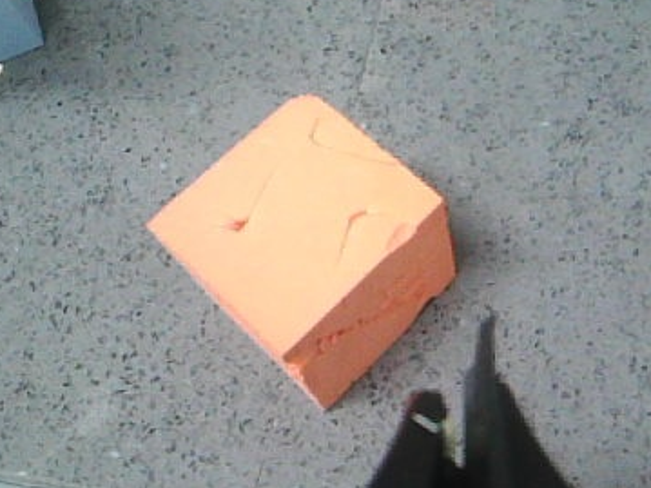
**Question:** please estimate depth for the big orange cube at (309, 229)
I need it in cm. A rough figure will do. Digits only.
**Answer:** 25

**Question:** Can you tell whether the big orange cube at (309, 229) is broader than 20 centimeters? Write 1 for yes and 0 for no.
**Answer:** 0

